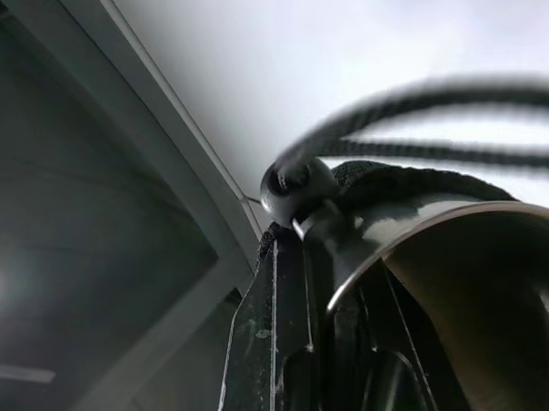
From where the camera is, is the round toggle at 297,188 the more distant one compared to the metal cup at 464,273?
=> No.
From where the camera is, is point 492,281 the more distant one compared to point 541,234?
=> Yes.
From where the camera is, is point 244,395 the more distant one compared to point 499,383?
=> No.
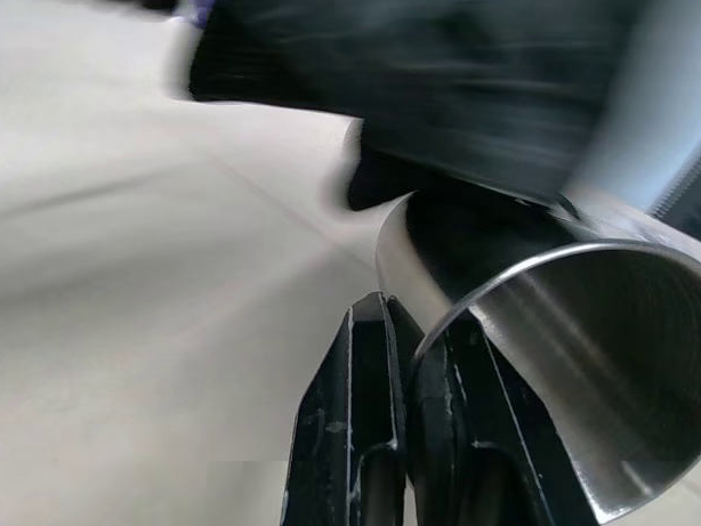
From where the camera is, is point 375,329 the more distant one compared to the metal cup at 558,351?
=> No.
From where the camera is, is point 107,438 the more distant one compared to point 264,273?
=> No.
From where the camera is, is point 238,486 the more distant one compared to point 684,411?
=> Yes.
